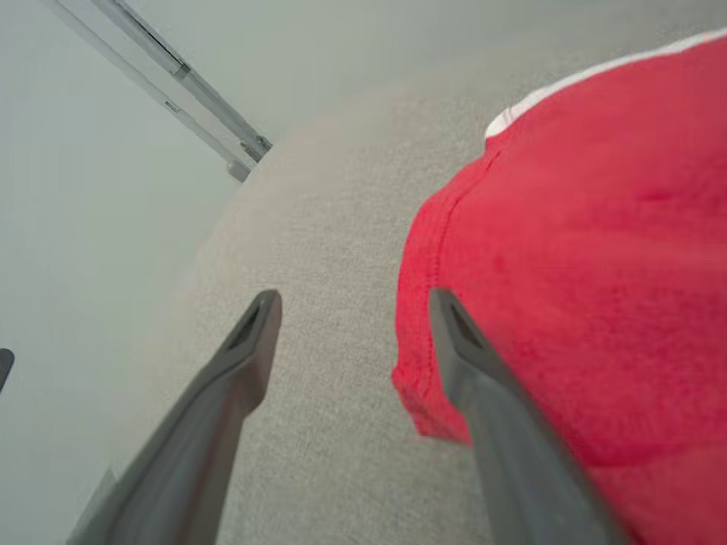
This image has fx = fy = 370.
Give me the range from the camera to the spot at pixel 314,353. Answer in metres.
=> roughly 0.238 metres
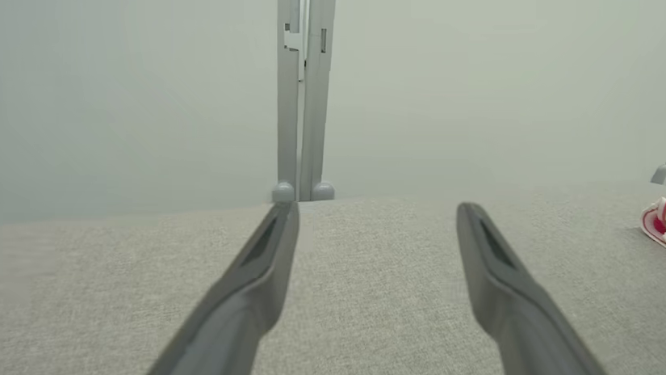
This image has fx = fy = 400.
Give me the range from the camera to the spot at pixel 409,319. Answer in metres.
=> roughly 0.252 metres
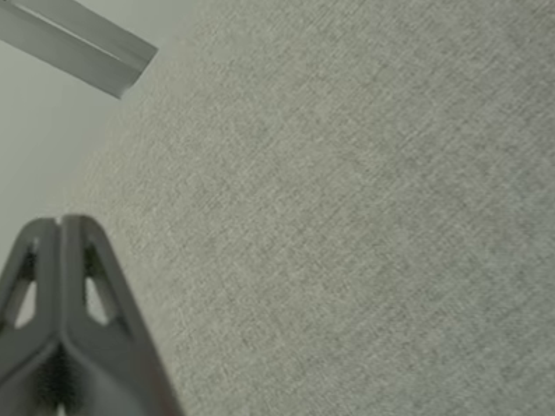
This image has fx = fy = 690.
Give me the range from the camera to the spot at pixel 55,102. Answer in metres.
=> roughly 0.741 metres
